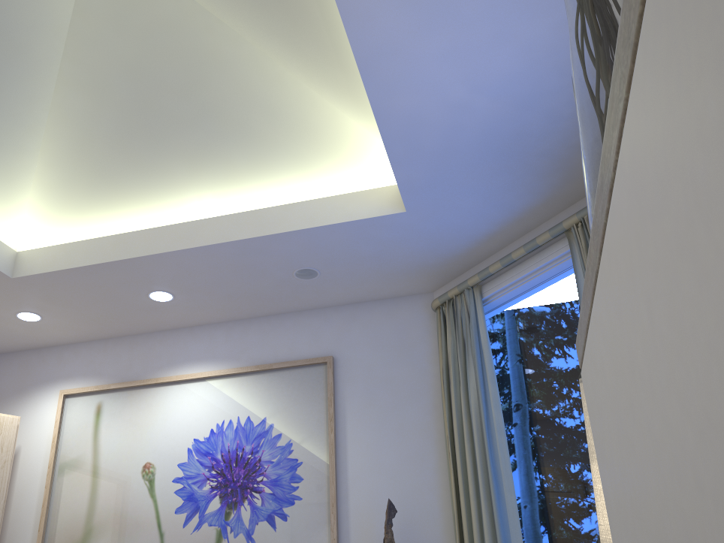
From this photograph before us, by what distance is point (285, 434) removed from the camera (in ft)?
11.4

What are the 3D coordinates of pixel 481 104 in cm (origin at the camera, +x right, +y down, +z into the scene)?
(41, -58, 234)

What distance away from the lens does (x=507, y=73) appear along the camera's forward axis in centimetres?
222

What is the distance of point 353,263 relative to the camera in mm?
3310

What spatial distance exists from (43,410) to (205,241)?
5.59ft

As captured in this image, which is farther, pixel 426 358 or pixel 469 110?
pixel 426 358

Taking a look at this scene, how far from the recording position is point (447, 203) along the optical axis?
2874mm

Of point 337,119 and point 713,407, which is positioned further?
point 337,119

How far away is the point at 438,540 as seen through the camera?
3.05m

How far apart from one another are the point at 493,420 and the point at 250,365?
1.43 m

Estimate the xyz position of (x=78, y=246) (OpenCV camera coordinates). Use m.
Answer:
(-1.40, -0.12, 3.29)

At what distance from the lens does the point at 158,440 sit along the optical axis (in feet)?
11.9

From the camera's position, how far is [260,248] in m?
3.15

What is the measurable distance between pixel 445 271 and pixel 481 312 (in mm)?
328

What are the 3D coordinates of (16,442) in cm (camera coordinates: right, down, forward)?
(-196, 97, 370)

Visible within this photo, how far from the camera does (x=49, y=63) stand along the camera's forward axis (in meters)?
2.94

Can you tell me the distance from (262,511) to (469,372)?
126 cm

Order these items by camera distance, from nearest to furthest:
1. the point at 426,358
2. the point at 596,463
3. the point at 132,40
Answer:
the point at 596,463
the point at 132,40
the point at 426,358

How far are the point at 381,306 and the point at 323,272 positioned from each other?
1.52ft

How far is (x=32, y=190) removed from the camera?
331cm

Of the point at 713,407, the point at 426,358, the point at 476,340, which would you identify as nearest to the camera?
the point at 713,407

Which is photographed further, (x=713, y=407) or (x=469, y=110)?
(x=469, y=110)

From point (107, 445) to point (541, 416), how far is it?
7.80ft
